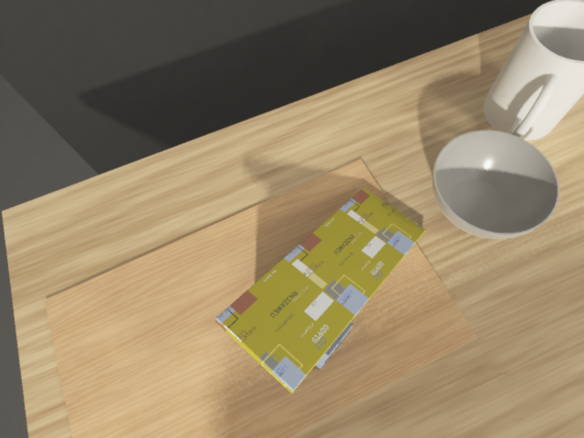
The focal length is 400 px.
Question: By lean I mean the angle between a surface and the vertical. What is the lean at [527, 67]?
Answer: around 0 degrees

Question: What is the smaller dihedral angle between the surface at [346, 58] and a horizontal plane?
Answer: around 90 degrees

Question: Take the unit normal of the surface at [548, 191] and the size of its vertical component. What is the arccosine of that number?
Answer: around 78 degrees

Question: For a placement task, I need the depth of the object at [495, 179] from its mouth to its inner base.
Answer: around 2 inches

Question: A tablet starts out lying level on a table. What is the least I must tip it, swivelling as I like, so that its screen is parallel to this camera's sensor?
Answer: around 24 degrees

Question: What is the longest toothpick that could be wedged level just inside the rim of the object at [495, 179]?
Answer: around 4 inches

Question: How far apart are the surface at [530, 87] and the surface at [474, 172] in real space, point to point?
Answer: around 4 inches

